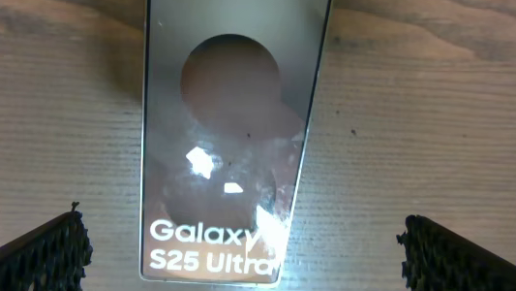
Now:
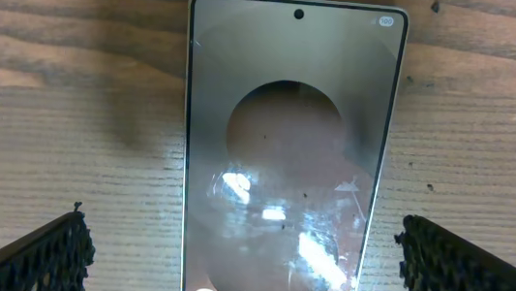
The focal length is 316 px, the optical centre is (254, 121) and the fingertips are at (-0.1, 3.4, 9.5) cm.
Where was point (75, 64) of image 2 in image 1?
[40, 12]
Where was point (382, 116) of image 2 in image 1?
[314, 70]
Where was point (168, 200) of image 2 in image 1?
[129, 142]
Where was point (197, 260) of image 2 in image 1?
[155, 193]
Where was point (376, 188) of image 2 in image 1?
[306, 132]
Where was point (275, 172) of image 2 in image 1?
[224, 115]
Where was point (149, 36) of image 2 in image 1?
out of view
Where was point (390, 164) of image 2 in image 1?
[320, 112]
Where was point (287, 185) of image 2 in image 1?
[234, 128]
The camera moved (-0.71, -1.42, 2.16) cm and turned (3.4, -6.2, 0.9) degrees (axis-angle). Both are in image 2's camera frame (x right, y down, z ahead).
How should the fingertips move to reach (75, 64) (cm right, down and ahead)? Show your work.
Same point in image 1: (40, 12)
Lens distortion: small
With the camera's turn undone = (40, 12) rotated by (-3.4, 6.2, -0.9) degrees = (88, 42)
Parallax in y = 42 - 64 = -22 px
Pixels from centre = 42 - 121 = -79 px
Depth = (focal length * move down - pixels from centre * move ahead) / parallax = (316 * (-1.42) - (-79) * 2.16) / (-22) = (-448.72 - (-170.64)) / (-22) = -278.08 / (-22) = 12.6 cm
Right of the camera = (x - centre x) * depth / focal length = (75 - 254) * 12.6 / 316 = -7.1 cm
Down from the camera = (y - centre y) * depth / focal length = (64 - 121) * 12.6 / 316 = -2.3 cm
Offset = (right, down, depth) - fingertips = (-7.1, -2.3, 12.6) - (-0.1, 3.4, 9.5) = (-7.0, -5.7, 3.1) cm
Between the fingers? no
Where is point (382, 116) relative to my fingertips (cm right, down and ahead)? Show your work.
Same point in image 1: (314, 70)
Lens distortion: small
With the camera's turn undone = (314, 70) rotated by (-3.4, 6.2, -0.9) degrees = (349, 87)
Parallax in x = 349 - 382 = -33 px
Pixels from centre = 349 - 254 = 95 px
Depth = (focal length * move right - pixels from centre * move ahead) / parallax = (316 * (-0.71) - 95 * 2.16) / (-33) = (-224.36 - 205.2) / (-33) = -429.56 / (-33) = 13.0 cm
Right of the camera = (x - centre x) * depth / focal length = (382 - 254) * 13.0 / 316 = 5.3 cm
Down from the camera = (y - centre y) * depth / focal length = (116 - 121) * 13.0 / 316 = -0.2 cm
Offset = (right, down, depth) - fingertips = (5.3, -0.2, 13.0) - (-0.1, 3.4, 9.5) = (5.4, -3.6, 3.5) cm
Between the fingers? no
